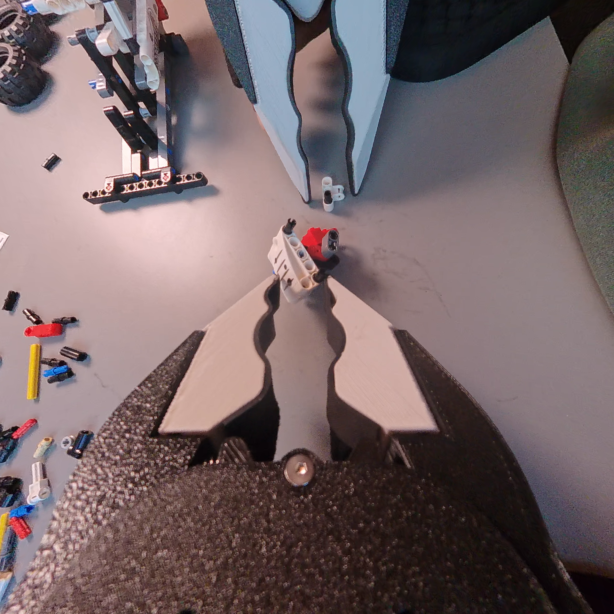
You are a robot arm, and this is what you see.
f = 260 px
Prompt: From this vantage point, how far off is the big grey worktop @ (465, 299)? Use a full sentence.
Response: The depth at the big grey worktop @ (465, 299) is 6.3 inches.

Prompt: Which is nearer to us in this shot, point (559, 282) or point (224, 196)? Use a full sentence.
Response: Between point (224, 196) and point (559, 282), the nearer to the camera turns out to be point (559, 282).

Prompt: Compute the depth difference, point (215, 331) minus point (388, 446). Use a full sentence.
Response: The additional distance from the camera to point (215, 331), beyond point (388, 446), is 1.3 inches.

